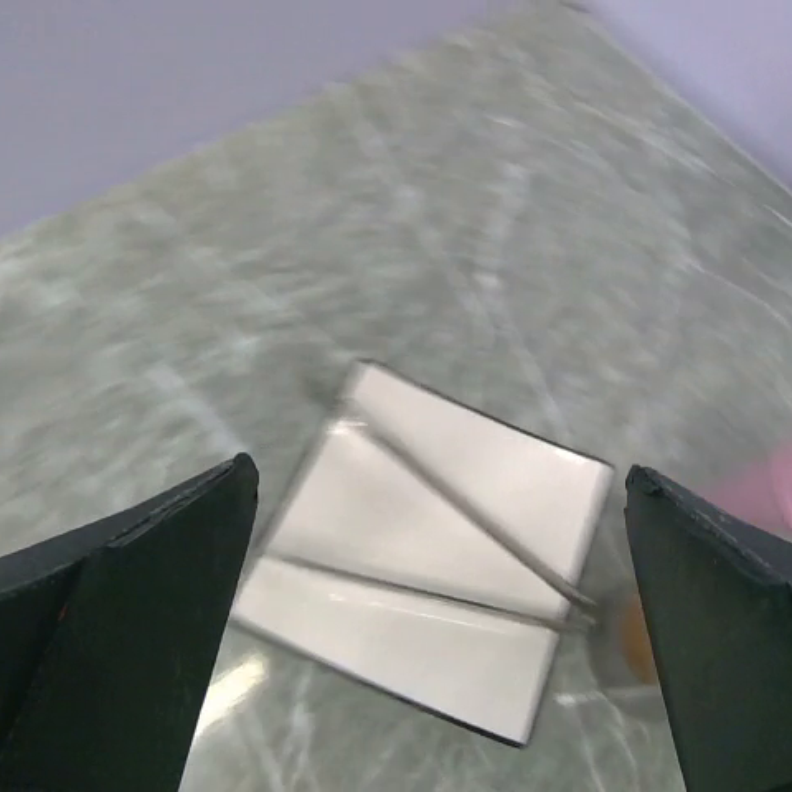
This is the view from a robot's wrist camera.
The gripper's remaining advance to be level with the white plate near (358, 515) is 15 centimetres.
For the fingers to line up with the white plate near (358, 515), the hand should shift 7 centimetres left.
